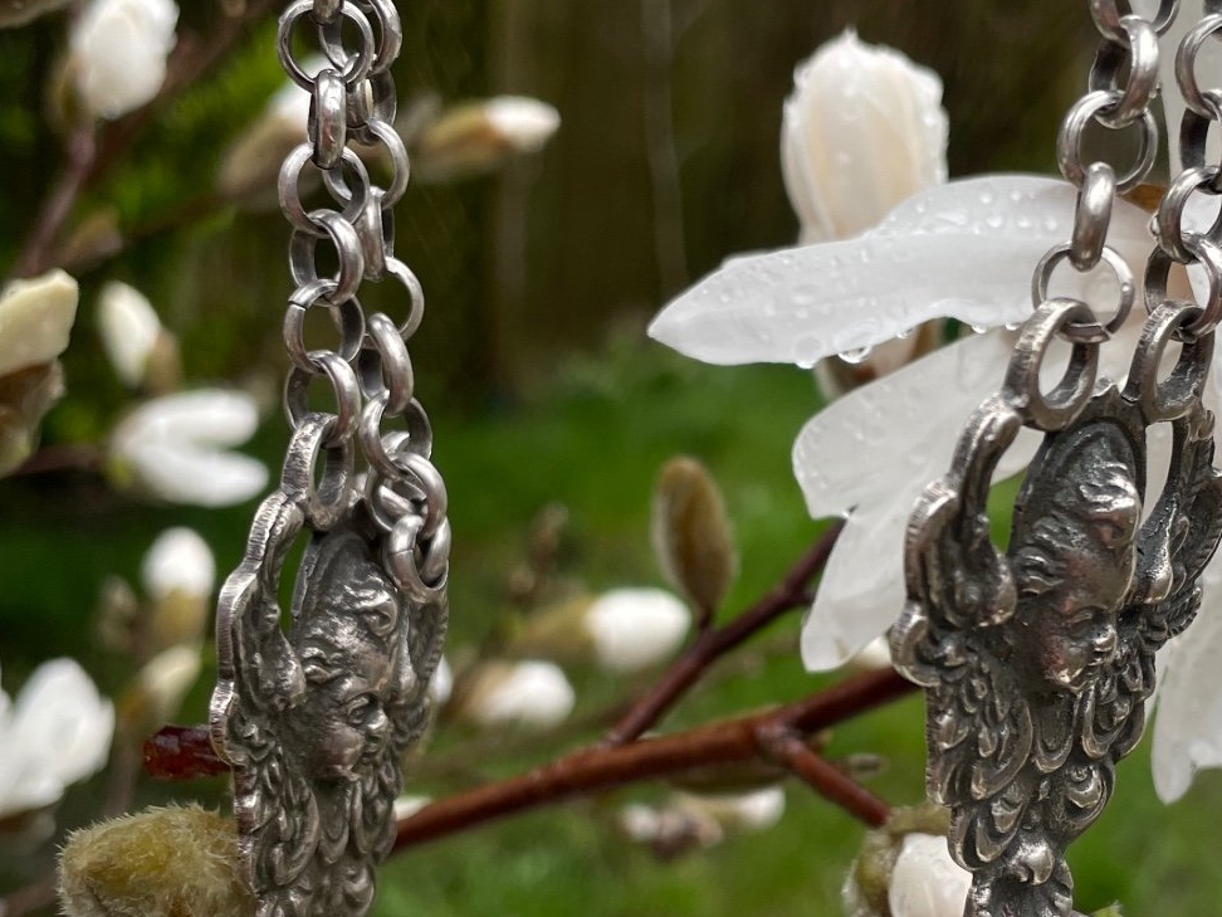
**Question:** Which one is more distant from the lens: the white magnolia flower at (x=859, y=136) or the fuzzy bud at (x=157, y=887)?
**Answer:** the white magnolia flower

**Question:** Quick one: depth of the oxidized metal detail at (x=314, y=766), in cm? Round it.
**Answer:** 19 cm

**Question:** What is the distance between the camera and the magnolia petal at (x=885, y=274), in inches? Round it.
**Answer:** 7 in

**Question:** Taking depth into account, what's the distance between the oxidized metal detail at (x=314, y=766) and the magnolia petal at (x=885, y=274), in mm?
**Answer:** 56 mm

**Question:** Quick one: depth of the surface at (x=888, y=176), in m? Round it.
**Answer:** 0.23 m

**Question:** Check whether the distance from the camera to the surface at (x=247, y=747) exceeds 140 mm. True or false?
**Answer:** true

